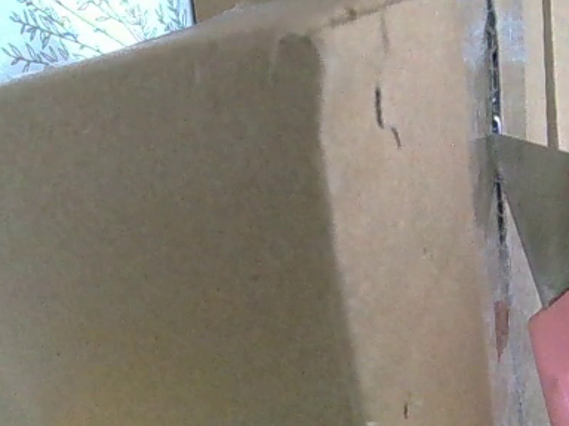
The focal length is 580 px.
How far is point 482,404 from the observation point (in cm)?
8.9

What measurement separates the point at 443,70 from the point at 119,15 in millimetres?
209

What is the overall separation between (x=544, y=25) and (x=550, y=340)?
5.59 inches

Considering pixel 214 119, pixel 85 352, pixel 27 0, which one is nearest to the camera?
pixel 214 119

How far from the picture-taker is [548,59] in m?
0.213

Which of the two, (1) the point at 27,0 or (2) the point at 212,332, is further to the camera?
(1) the point at 27,0

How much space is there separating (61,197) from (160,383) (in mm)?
26

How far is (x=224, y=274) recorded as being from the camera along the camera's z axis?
6.0 cm

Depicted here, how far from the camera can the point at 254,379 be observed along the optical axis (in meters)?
0.063

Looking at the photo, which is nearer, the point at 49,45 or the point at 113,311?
the point at 113,311

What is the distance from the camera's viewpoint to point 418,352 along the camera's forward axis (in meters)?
0.069

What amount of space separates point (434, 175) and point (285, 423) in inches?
1.43

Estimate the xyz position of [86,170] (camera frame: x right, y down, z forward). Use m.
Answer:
(-0.022, -0.005, 0.064)

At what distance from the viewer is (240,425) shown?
66 mm

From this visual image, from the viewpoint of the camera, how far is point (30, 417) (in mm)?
86

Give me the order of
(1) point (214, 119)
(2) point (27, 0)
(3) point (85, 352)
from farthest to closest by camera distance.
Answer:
(2) point (27, 0) > (3) point (85, 352) > (1) point (214, 119)

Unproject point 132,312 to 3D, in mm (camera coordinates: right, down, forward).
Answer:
(-18, 12, 68)

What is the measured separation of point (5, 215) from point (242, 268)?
3.5 centimetres

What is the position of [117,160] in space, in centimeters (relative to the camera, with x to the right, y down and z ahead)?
(-1.8, -0.6, 6.1)

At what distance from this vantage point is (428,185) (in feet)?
0.241

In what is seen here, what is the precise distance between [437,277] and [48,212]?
50 millimetres

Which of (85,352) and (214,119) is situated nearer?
(214,119)

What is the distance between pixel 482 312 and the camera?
0.302 feet
